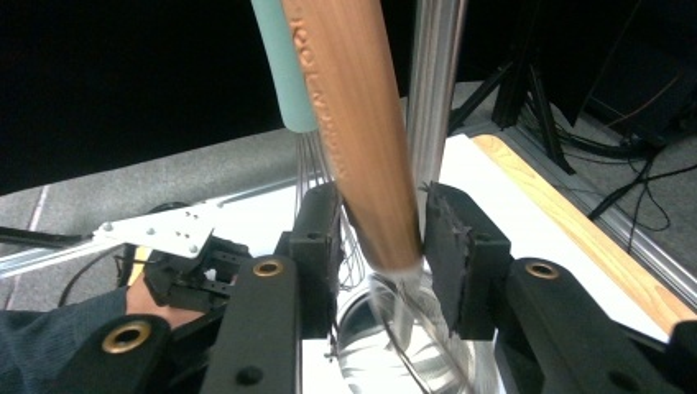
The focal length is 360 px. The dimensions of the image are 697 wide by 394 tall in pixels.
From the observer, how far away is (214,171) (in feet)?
4.75

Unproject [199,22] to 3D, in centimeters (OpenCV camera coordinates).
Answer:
(-42.8, -50.4, 102.6)

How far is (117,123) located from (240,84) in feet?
1.37

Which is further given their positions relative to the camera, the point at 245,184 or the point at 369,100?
the point at 245,184

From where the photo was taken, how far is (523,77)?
1350 millimetres

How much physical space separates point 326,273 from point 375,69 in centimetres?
4.8

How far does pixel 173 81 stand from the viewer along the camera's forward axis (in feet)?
3.69

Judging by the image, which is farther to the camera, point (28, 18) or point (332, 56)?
point (28, 18)

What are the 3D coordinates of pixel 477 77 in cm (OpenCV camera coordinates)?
(56.0, -51.2, 154.0)

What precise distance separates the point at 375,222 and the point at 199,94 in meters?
1.26

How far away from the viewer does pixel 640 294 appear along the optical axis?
1.307 feet

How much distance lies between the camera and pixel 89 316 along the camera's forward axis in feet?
1.10

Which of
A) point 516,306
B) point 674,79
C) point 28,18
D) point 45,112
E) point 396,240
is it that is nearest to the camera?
point 516,306

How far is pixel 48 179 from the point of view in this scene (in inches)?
47.43

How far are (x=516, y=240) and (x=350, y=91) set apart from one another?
0.42m

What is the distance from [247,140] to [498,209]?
1.29 metres

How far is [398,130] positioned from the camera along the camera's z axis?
3.58 inches

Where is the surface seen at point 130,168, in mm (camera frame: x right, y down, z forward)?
(-918, -119, 1503)

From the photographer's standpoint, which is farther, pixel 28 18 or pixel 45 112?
pixel 45 112

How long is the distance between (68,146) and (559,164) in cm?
173.3

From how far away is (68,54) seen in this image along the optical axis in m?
0.96

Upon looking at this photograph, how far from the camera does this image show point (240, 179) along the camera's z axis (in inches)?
55.44

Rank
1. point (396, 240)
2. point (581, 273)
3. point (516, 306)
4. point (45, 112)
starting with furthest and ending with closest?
point (45, 112), point (581, 273), point (396, 240), point (516, 306)
